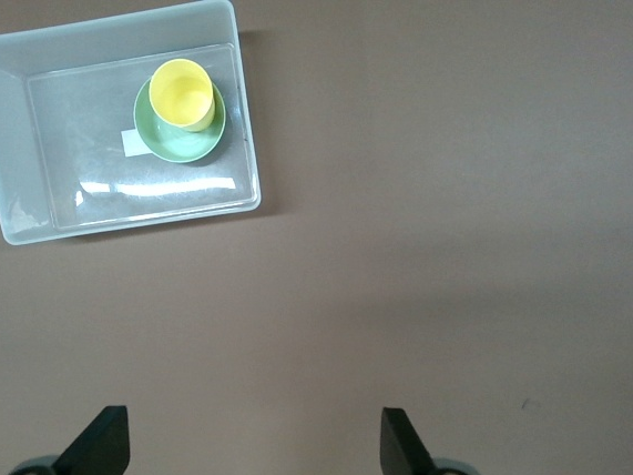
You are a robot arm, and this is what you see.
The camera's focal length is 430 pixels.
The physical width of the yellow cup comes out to 7.8 centimetres.
